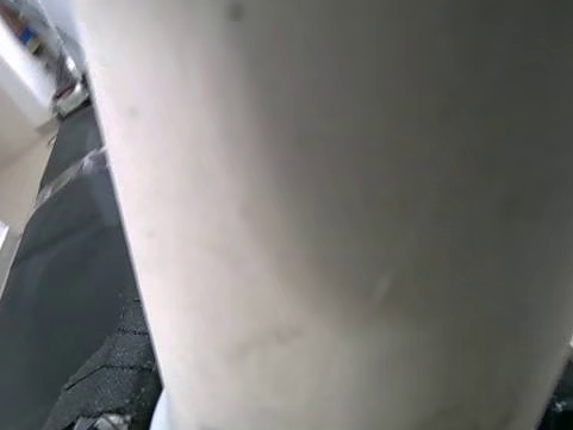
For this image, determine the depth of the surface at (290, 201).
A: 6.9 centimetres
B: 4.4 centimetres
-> B
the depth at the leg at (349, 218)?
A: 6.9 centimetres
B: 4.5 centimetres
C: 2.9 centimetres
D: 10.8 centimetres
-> B
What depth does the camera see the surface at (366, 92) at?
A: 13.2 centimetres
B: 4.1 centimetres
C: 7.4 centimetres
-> B
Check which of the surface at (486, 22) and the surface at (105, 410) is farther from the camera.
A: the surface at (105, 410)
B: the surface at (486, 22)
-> A
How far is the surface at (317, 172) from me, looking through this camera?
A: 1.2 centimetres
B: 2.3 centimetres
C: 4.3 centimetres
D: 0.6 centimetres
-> C
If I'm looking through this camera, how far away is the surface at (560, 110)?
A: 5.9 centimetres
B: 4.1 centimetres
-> B
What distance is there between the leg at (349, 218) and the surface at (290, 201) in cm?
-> 0.6 centimetres
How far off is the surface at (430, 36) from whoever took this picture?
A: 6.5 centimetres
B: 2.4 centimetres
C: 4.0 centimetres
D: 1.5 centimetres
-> C
